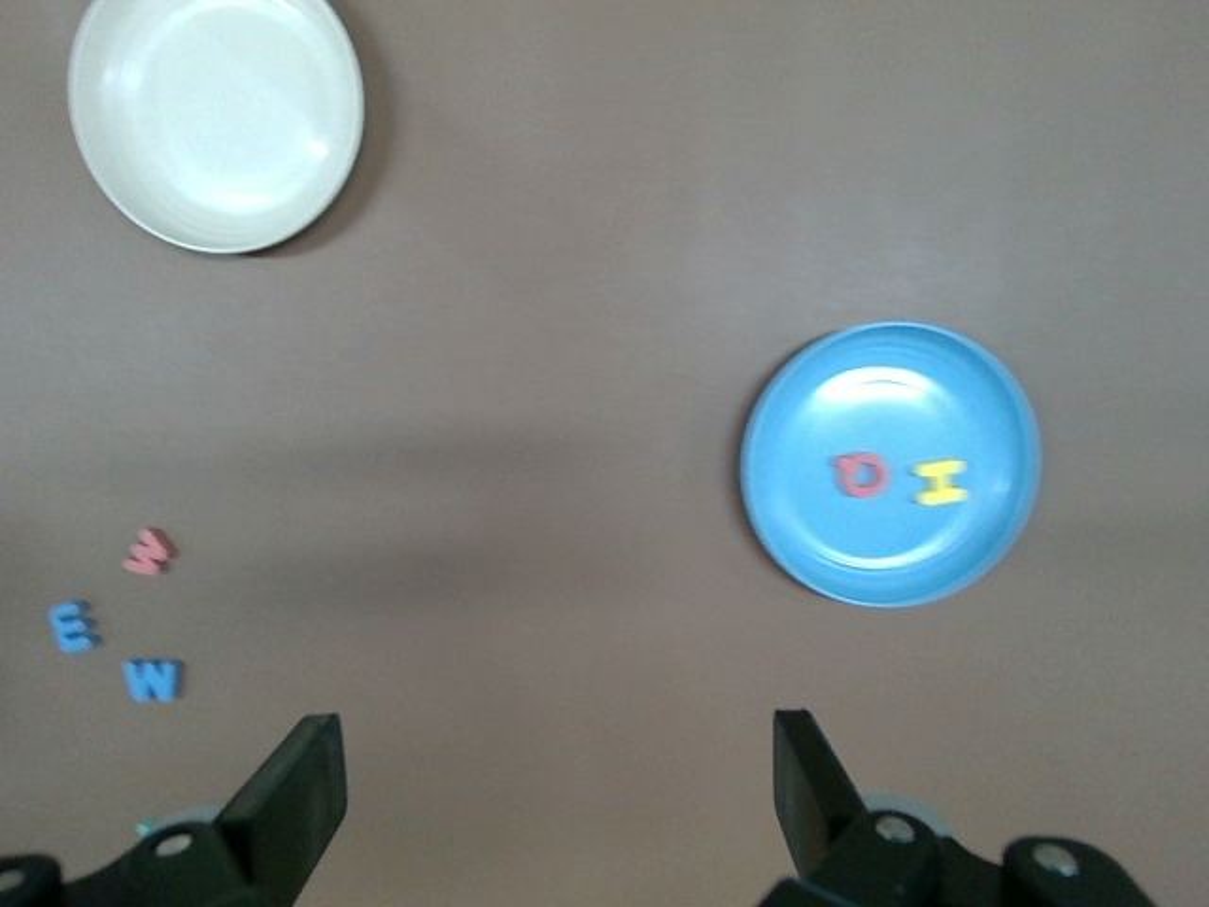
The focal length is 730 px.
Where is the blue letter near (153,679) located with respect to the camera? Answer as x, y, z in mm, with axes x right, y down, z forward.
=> [-351, 172, 559]
